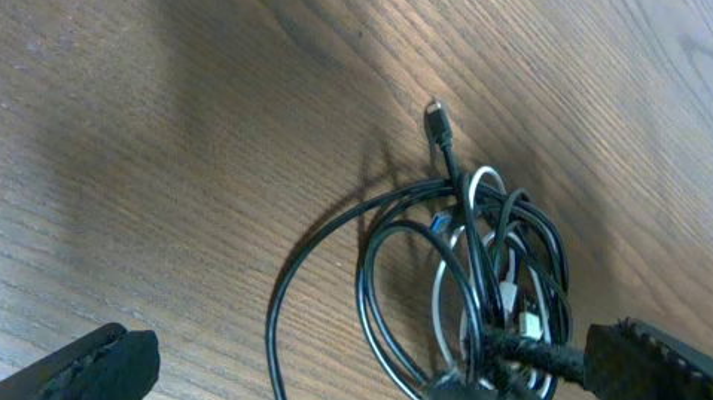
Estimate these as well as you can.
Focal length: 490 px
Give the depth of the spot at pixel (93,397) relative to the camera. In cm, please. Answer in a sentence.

The spot at pixel (93,397) sits about 8.3 cm away.

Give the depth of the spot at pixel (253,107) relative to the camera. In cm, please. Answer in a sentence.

The spot at pixel (253,107) sits about 21.6 cm away.

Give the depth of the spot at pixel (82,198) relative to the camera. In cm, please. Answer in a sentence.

The spot at pixel (82,198) sits about 18.2 cm away.

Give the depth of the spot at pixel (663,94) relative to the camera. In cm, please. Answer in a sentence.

The spot at pixel (663,94) sits about 40.7 cm away.

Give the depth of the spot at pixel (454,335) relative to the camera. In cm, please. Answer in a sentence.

The spot at pixel (454,335) sits about 27.3 cm away.

